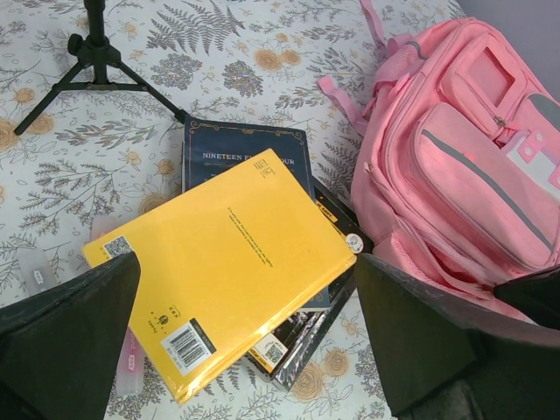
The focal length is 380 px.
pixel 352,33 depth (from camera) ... 64.7 centimetres
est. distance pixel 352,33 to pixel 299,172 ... 35.4 centimetres
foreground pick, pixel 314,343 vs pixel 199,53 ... pixel 314,343
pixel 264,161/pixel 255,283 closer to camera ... pixel 255,283
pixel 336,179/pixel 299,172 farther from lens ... pixel 336,179
